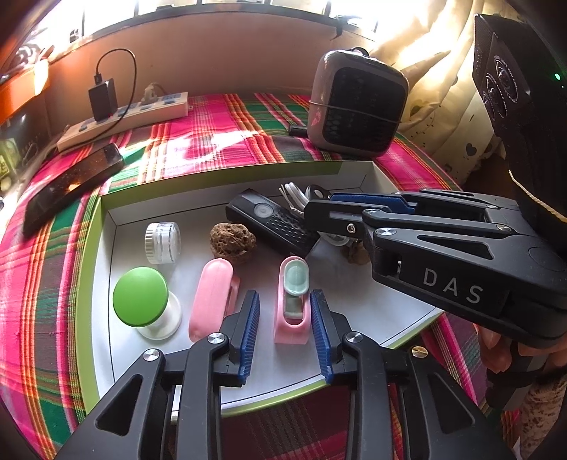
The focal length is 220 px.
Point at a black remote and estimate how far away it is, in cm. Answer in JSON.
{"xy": [272, 224], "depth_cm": 14.1}
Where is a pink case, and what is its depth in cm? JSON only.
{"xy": [217, 289], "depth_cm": 10.7}
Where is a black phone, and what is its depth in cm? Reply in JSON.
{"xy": [103, 163], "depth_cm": 17.7}
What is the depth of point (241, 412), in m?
0.06
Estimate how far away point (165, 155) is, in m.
0.21
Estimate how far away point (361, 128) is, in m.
0.22
